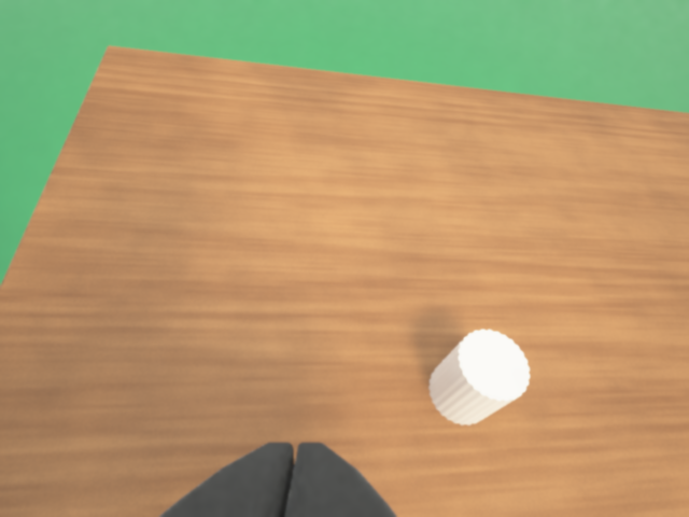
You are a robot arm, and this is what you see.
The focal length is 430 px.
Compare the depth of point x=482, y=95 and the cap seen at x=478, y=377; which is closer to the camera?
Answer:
The cap seen at x=478, y=377
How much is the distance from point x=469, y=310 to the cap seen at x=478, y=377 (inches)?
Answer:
2.2 inches
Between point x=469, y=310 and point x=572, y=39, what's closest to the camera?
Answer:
Point x=469, y=310
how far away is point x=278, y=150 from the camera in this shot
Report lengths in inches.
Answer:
9.2 inches
